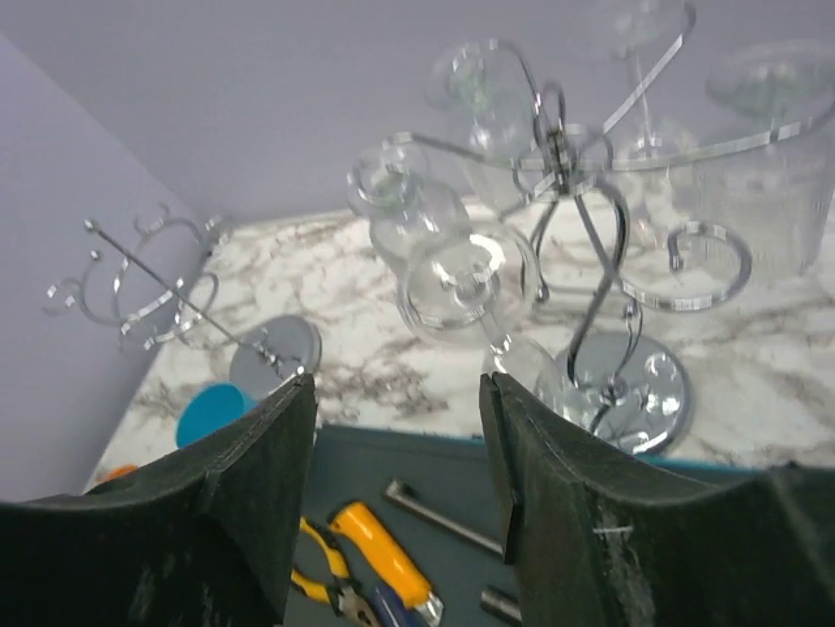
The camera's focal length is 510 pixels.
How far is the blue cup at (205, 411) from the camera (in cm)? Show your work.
Physical size: about 7.8 cm
Opposite edges: (176, 427), (243, 392)
Size in pixels = sqrt((243 - 176)^2 + (427 - 392)^2) = 76 px
Distance from the camera = focal length * physical size / size in pixels = 510 * 7.8 / 76 = 52.3 cm
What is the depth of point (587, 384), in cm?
53.2
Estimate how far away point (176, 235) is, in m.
0.97
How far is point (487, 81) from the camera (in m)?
0.33
